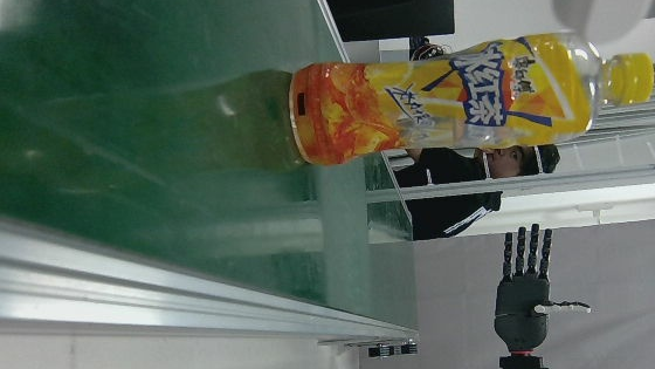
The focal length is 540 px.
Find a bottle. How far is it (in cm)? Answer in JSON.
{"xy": [531, 89], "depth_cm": 31.9}
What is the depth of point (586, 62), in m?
0.32
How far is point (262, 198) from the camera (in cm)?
26.8
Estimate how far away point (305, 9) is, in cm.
38.8
